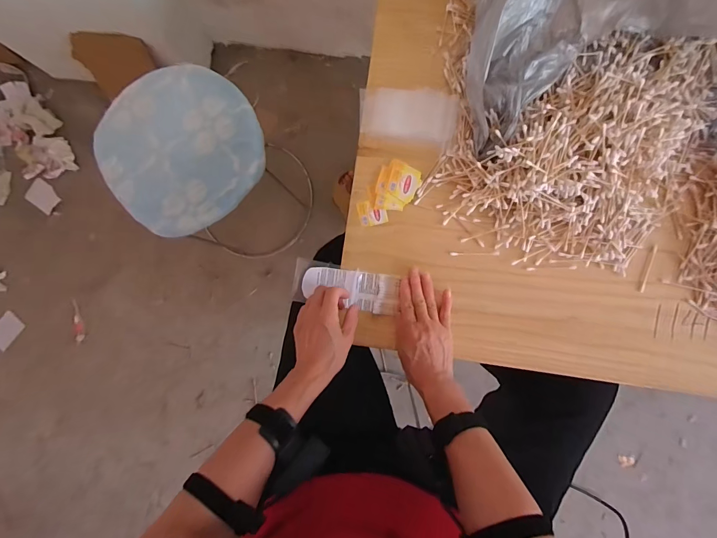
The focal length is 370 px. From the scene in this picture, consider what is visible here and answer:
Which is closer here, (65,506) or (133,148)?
(133,148)

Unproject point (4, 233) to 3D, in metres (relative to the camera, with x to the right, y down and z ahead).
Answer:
(-1.071, -0.107, 1.109)

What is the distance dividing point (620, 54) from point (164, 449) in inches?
54.36

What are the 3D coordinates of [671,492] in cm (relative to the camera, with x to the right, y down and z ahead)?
(78.8, 56.2, 92.1)

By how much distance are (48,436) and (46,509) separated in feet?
0.673

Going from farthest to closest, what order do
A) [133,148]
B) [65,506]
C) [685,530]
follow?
[65,506] > [685,530] > [133,148]

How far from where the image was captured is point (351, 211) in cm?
55.9

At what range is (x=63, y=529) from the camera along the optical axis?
3.459 feet

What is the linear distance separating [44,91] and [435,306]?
51.18 inches

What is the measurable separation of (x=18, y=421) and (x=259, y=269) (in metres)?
0.877

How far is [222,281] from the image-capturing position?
1073mm

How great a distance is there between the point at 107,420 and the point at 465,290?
1.153 metres

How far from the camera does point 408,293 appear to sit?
53.5 cm

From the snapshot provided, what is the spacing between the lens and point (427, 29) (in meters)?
0.569

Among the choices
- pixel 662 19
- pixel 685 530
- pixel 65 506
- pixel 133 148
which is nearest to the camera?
pixel 662 19

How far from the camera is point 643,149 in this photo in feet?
1.561

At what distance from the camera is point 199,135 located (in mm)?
663

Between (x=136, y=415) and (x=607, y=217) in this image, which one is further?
(x=136, y=415)

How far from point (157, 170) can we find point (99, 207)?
58.1 cm

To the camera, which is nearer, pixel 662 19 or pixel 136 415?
pixel 662 19

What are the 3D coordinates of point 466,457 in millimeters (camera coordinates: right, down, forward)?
(117, 204, 395)

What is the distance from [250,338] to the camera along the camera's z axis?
1082 mm

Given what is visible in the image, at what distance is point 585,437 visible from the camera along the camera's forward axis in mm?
526
